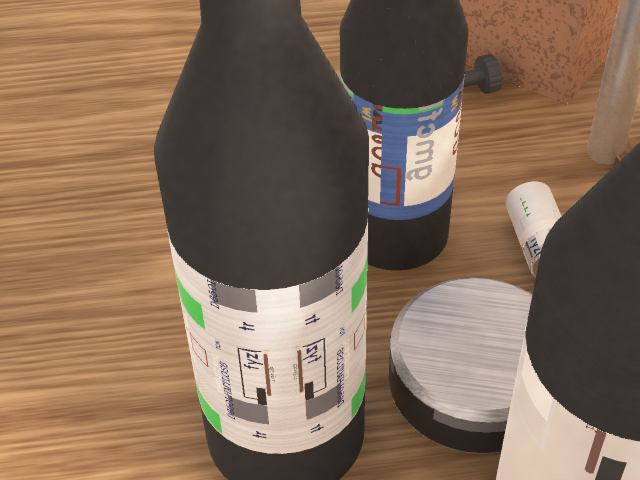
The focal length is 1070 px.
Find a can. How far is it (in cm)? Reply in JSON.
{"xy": [459, 361], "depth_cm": 49.7}
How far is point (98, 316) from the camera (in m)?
0.564
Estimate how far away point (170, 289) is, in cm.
57.6
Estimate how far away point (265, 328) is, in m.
0.396
